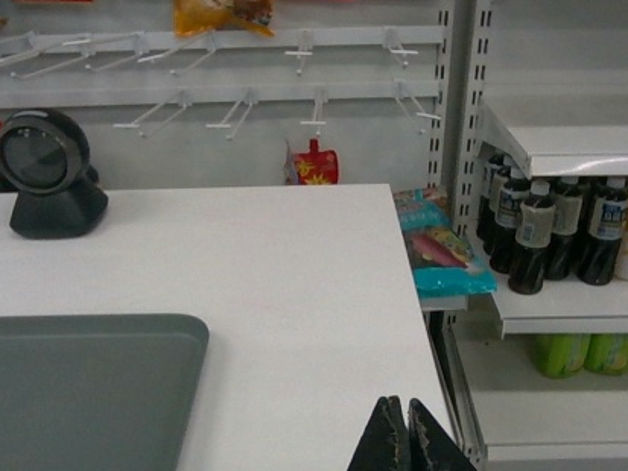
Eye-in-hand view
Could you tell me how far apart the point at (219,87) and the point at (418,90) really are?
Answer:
37.5 centimetres
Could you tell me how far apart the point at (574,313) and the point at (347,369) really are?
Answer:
69.8 centimetres
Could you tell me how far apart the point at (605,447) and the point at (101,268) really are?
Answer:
96.5 centimetres
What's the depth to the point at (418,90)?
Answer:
116.9 centimetres
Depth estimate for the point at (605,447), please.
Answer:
108.7 centimetres
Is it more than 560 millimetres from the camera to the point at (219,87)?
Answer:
yes
